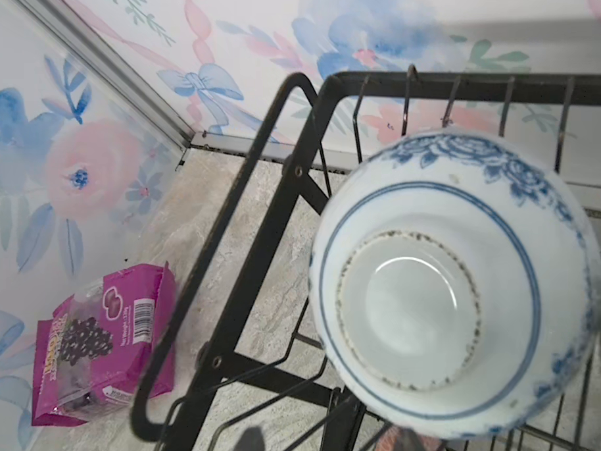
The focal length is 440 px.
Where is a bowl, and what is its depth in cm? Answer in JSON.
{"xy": [454, 267], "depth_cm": 13.6}
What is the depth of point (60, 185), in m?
0.589
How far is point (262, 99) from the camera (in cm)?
54.6
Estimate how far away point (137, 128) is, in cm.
67.3
